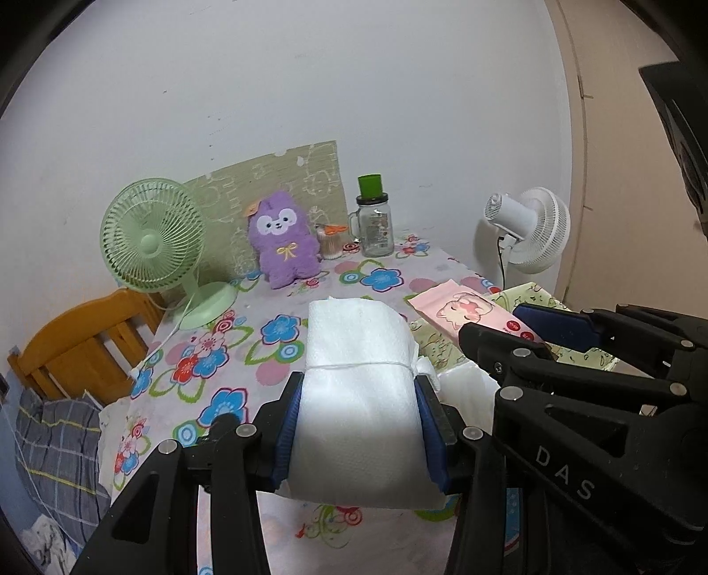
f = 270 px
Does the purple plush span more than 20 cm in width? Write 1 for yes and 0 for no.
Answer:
0
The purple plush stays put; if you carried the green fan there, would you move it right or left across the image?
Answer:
right
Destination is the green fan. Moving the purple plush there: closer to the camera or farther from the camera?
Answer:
closer
